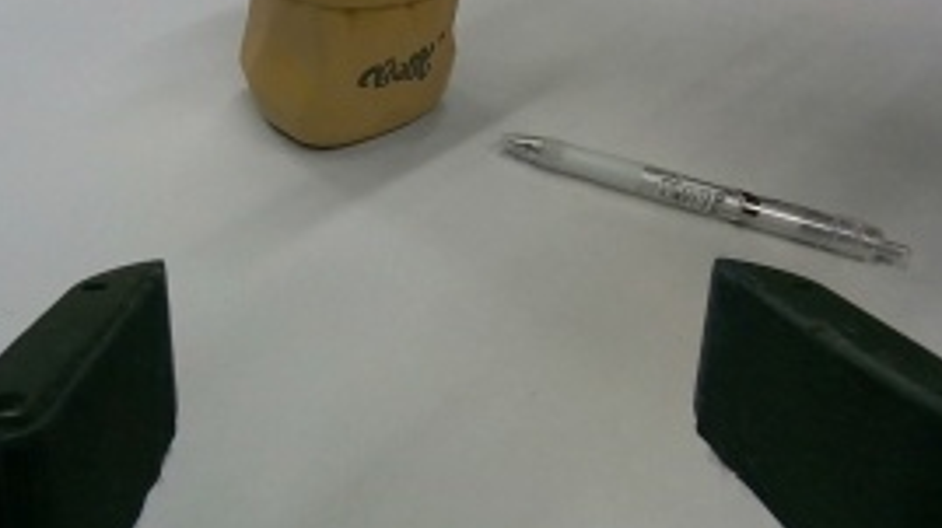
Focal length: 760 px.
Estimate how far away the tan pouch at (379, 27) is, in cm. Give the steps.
Actual size ≈ 7.6 cm
Edge pixels: (250, 9), (454, 39)
Size in pixels = sqrt((454 - 250)^2 + (39 - 9)^2) = 206 px
Depth = focal length * actual size / size in pixels = 760 * 7.6 / 206 = 28.0 cm
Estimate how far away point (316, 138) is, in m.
0.286
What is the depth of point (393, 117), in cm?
29.0
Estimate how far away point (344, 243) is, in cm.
26.2
